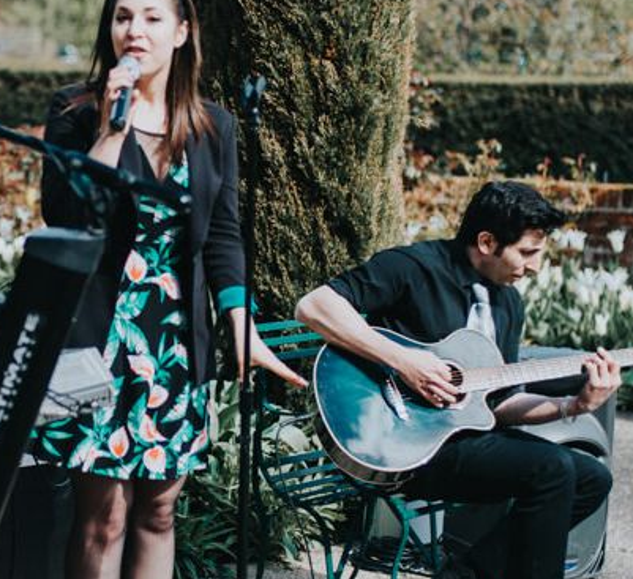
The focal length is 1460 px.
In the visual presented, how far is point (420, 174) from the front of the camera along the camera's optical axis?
427 inches

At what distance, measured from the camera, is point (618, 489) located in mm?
6133

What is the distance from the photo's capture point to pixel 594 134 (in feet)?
48.0

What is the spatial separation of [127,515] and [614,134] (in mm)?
11673

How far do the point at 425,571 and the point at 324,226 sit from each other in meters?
1.32

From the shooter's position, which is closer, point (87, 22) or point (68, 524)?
point (68, 524)

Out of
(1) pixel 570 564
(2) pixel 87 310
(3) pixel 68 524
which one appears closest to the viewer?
(2) pixel 87 310

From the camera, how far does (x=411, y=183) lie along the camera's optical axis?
11239mm

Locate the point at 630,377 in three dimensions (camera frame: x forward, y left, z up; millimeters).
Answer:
(7714, -1654, -465)

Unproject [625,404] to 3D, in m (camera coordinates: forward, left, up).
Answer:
(7.82, -1.65, -0.61)

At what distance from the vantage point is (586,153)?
14.7 metres

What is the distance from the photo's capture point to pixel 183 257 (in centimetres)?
352

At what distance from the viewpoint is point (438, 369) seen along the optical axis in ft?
14.0

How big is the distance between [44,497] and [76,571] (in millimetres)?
621

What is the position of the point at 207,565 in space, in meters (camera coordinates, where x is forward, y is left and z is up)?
(4.88, 0.36, -0.92)

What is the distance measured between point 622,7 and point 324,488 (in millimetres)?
15279

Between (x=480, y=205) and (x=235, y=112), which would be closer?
(x=480, y=205)

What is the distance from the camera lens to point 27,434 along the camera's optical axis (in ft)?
7.76

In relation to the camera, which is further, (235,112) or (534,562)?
(235,112)

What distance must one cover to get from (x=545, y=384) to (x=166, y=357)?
5.19ft

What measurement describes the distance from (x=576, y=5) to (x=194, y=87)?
1494 cm

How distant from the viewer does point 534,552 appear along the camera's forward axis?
4.18m

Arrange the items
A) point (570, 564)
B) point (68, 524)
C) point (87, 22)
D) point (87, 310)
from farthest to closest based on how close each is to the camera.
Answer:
point (87, 22) > point (570, 564) > point (68, 524) > point (87, 310)
